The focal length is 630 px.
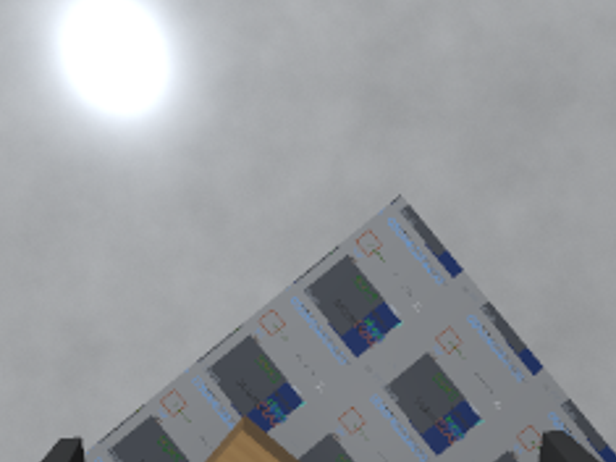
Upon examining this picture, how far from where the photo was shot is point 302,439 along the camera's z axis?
0.27m

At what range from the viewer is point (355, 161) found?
33.3cm

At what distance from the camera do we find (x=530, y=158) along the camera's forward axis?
1.117ft

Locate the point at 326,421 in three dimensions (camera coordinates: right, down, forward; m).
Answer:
(0.008, 0.085, 0.273)

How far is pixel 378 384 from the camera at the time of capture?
0.28 metres

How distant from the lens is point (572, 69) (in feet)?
1.15

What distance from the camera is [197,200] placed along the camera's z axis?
0.32 m

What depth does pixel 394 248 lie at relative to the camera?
0.952 ft

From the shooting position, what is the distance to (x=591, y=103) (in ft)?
1.14

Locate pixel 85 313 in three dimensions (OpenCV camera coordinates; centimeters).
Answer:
(-11.2, 4.2, 30.7)

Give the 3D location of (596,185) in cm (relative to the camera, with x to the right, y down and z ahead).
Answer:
(14.6, -2.0, 34.1)

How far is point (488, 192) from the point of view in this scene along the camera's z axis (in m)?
0.34
